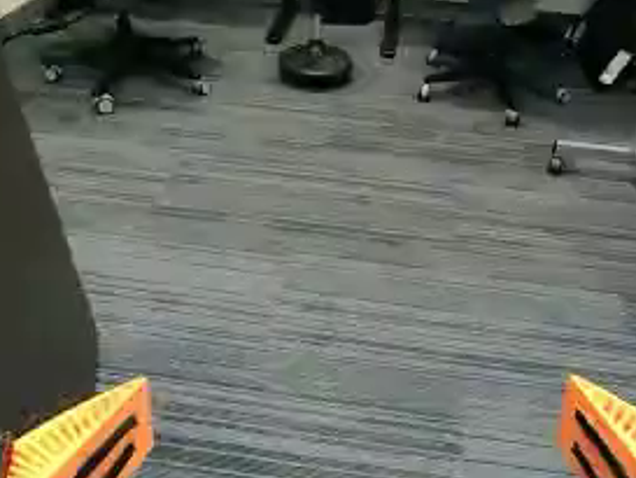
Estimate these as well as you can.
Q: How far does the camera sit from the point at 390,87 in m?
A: about 2.41 meters
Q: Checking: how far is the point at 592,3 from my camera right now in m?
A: about 2.72 meters
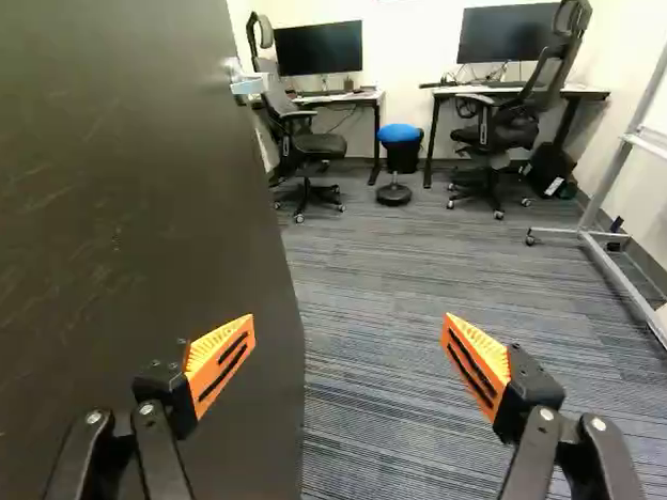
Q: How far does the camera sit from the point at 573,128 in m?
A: about 2.18 meters
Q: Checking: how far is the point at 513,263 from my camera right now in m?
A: about 1.50 meters
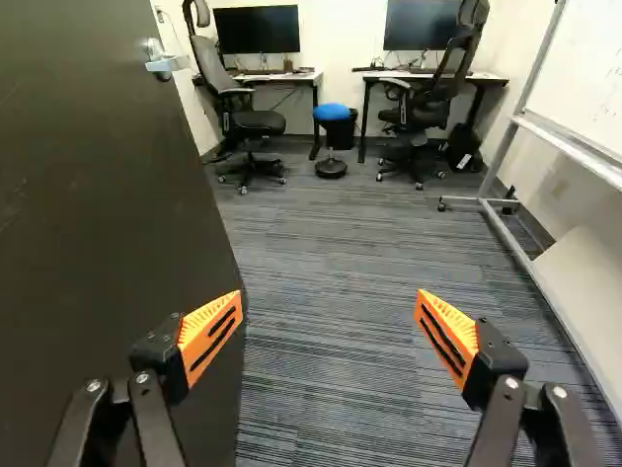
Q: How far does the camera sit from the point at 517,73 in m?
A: about 1.82 meters
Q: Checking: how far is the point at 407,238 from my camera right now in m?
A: about 1.57 meters
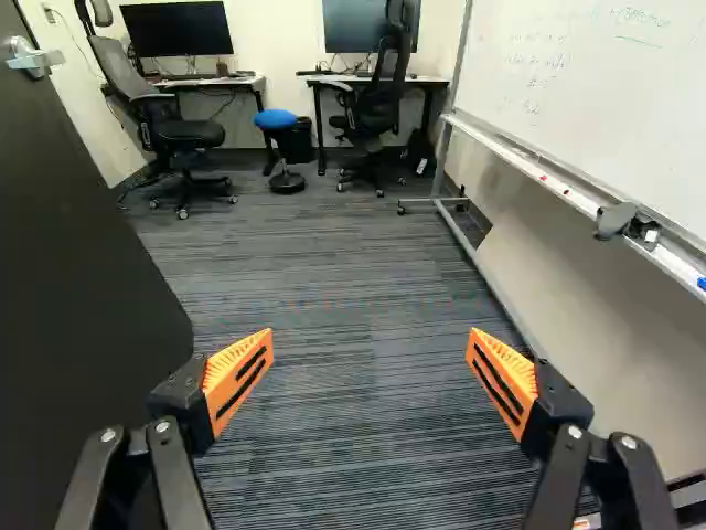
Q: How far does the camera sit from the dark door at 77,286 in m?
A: about 0.55 meters
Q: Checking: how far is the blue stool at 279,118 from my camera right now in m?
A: about 1.96 meters
